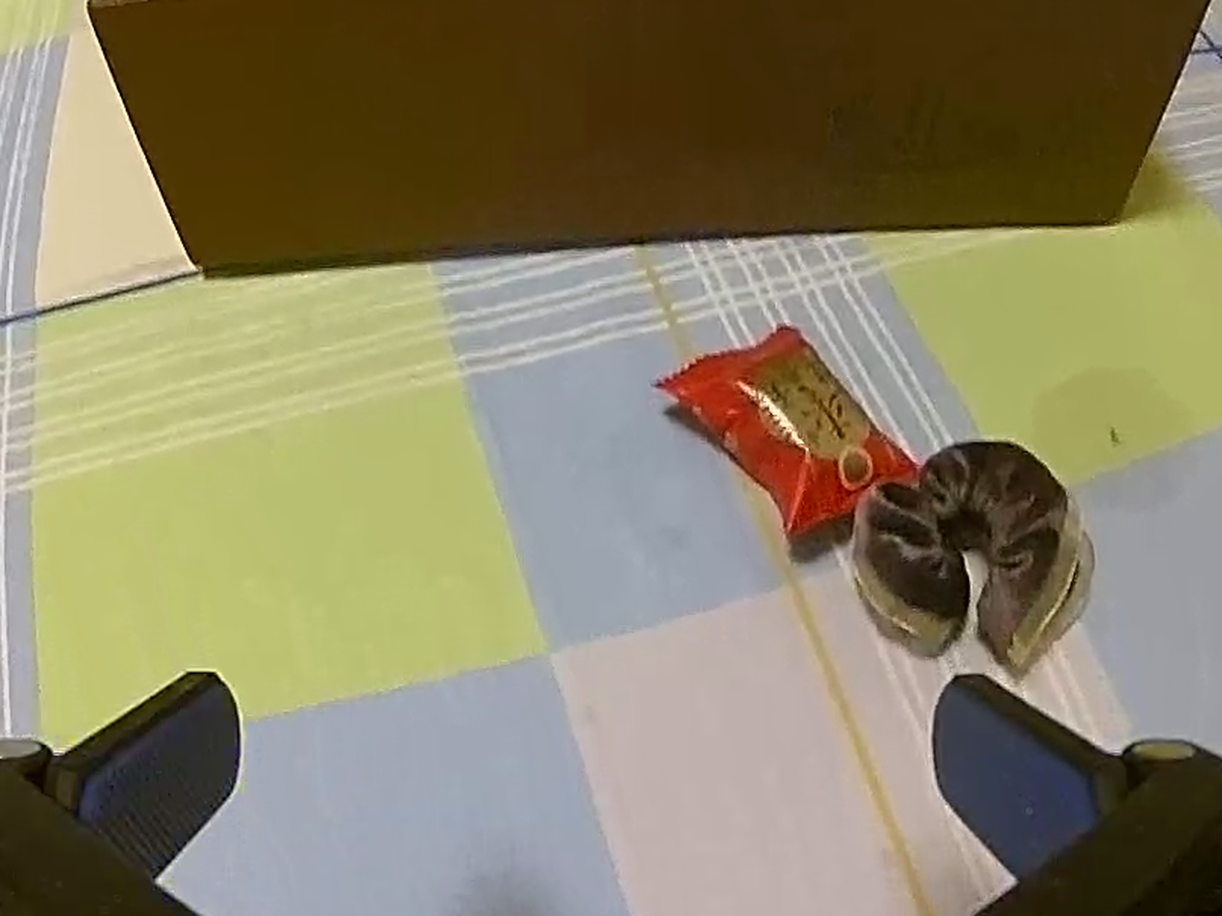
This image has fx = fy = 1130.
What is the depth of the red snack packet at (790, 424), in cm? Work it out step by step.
Physical span ~ 3.7 cm
Edge pixels: (742, 467), (839, 382)
Apparent span = sqrt((839 - 742)**2 + (467 - 382)**2) = 129 px
Distance from the camera = focal length * physical span / apparent span = 1130 * 3.7 / 129 = 32.4 cm
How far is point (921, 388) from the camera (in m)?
0.35
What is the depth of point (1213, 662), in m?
0.29
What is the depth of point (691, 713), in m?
0.29
